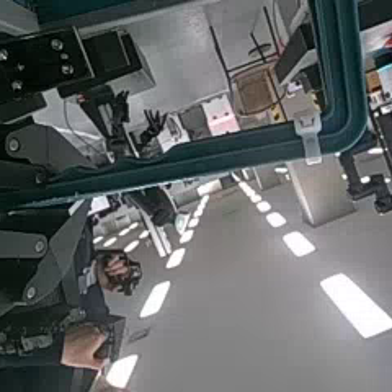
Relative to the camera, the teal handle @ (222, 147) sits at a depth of 0.182 metres.
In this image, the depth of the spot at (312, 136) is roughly 0.177 metres.
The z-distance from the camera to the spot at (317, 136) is 0.178 metres.
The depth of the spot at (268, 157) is 0.180 metres.
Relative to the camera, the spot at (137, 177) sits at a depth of 0.180 metres.
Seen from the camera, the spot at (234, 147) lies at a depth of 0.181 metres.
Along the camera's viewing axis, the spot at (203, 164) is 0.183 metres out.
